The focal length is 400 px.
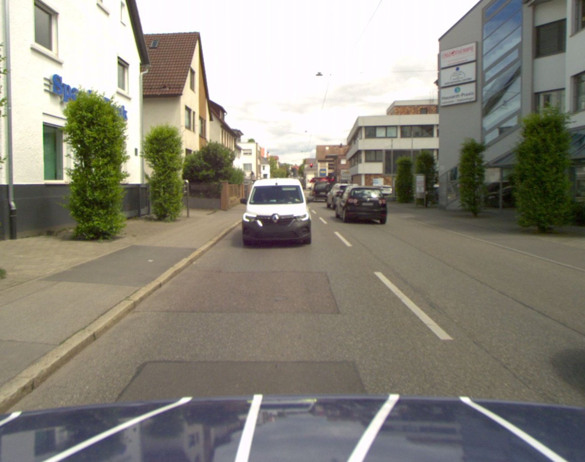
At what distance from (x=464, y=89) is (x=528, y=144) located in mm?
9795

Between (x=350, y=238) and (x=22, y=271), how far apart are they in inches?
343

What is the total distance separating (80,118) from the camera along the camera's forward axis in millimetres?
8967

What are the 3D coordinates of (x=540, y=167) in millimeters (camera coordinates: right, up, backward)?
(7698, 2042, -13339)

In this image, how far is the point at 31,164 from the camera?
9.84 metres

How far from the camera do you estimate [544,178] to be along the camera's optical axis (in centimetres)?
1311

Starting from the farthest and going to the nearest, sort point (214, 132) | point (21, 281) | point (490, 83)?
1. point (214, 132)
2. point (490, 83)
3. point (21, 281)

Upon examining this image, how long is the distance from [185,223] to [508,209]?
1848cm

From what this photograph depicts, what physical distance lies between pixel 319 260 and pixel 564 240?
331 inches

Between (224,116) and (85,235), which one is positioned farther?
(224,116)

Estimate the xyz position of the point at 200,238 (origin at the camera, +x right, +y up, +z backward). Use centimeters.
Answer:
(-280, -21, -1171)

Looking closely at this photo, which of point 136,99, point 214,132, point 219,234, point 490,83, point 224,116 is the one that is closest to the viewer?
point 219,234

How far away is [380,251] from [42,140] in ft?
31.1

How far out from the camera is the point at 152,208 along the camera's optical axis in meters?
18.1

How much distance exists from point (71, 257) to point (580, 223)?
16.5 m

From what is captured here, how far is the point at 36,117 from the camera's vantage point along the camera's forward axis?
988 cm

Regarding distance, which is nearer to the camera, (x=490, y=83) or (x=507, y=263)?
(x=507, y=263)

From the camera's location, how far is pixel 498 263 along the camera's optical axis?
9378 mm

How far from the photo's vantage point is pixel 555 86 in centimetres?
1967

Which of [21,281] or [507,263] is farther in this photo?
[507,263]

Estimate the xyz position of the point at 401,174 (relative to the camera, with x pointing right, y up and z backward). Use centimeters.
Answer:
(890, 484, -3465)

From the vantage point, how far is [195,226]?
15010mm

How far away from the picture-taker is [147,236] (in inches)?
457
